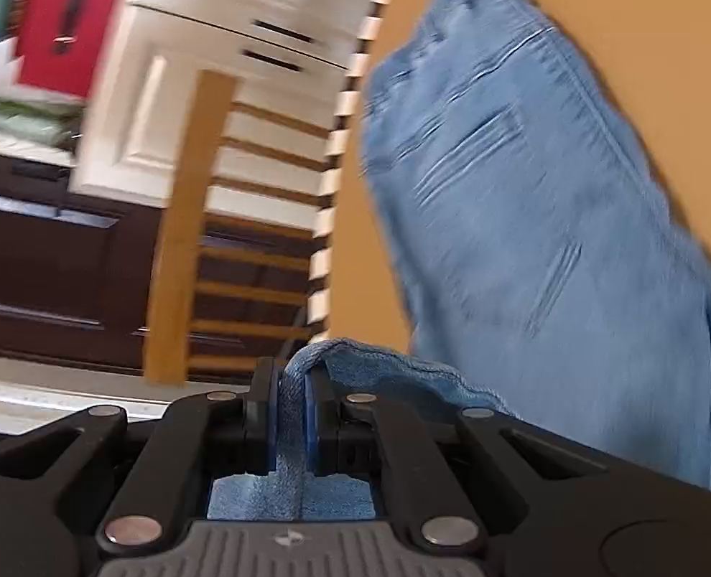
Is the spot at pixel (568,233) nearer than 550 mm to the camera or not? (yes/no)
yes
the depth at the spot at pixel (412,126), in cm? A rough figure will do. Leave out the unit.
42
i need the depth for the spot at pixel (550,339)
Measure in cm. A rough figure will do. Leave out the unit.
30
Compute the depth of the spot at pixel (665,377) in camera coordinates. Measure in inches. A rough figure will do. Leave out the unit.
10
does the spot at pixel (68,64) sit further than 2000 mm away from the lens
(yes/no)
no
